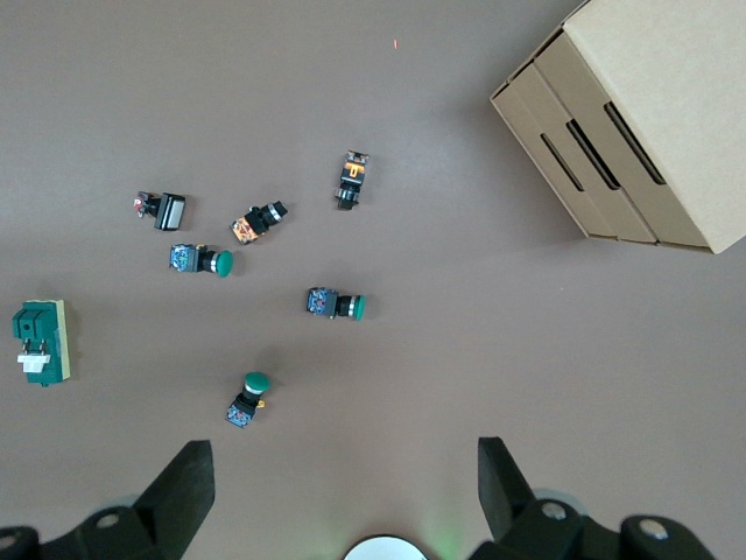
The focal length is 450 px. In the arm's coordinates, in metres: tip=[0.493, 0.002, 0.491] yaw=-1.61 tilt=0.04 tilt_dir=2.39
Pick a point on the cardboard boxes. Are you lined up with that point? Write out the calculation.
Cardboard boxes: at (628, 117)
Where the gripper would land: (373, 274)
Gap right in the image ≈ 0.222 m
Gap up in the image ≈ 0.163 m
Image right, in the arm's axes = (cos(yaw), sin(yaw)) = (cos(-1.61), sin(-1.61)) = (-0.039, -0.999)
Image up, in the arm's axes = (-sin(yaw), cos(yaw)) = (0.999, -0.039)
Move = gap right * image right + gap up * image up = 0.222 * (-0.039, -0.999) + 0.163 * (0.999, -0.039) = (0.154, -0.228) m
Target = tip + move = (0.493, 0.002) + (0.154, -0.228) = (0.647, -0.226) m
Length of the move = sqrt(0.154^2 + (-0.228)^2) = 0.275 m
Lined up (within 0.02 m)? 0.275 >= 0.02, so no
